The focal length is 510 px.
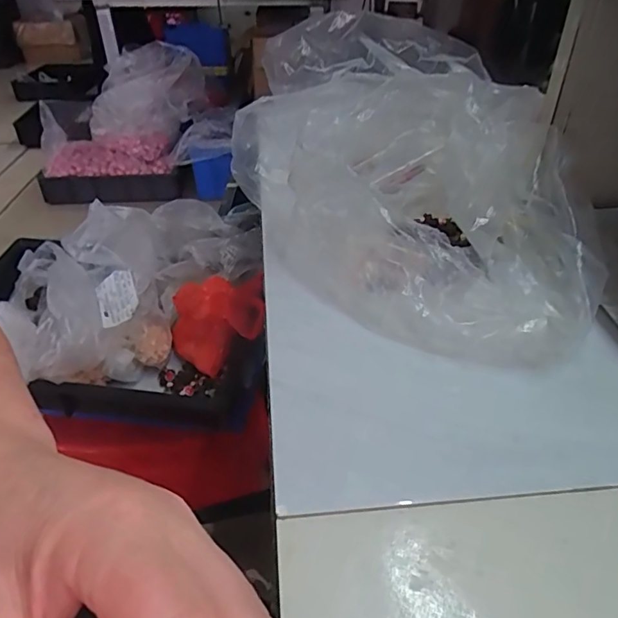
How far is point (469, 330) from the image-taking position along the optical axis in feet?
1.069

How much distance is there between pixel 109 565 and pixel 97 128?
2.715 metres

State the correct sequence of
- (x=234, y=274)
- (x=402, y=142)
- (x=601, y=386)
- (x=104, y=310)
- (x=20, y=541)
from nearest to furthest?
(x=20, y=541)
(x=601, y=386)
(x=402, y=142)
(x=104, y=310)
(x=234, y=274)

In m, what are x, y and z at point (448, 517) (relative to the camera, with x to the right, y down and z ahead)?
(0.067, 0.101, 0.247)

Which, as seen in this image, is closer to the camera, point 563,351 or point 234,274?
point 563,351

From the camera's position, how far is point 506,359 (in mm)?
324

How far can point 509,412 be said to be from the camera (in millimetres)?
294

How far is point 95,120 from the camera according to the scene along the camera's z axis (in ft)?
8.089

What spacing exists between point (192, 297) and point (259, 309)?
0.080 m

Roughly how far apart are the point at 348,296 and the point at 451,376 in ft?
0.318

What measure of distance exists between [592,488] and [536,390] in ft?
0.212

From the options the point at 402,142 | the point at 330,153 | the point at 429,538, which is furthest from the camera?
the point at 402,142

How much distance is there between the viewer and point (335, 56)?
623mm

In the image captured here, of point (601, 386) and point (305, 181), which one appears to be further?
point (305, 181)

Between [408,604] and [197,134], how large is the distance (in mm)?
2359

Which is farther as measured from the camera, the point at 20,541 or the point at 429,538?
the point at 429,538

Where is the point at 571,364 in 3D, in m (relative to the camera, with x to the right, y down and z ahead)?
(0.165, 0.035, 0.322)

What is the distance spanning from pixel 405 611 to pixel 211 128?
2362 mm

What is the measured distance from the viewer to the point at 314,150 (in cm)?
38.7

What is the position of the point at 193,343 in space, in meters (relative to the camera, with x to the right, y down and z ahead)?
(-0.142, 0.042, 0.631)

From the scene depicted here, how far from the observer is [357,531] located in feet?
0.797

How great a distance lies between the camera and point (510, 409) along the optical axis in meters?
0.295

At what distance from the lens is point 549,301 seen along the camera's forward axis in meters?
0.350
